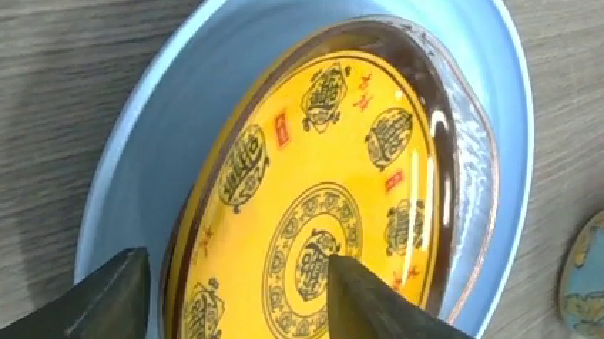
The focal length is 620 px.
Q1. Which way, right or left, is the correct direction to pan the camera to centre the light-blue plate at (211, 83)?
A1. left

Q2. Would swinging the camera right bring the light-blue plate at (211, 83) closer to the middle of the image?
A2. no

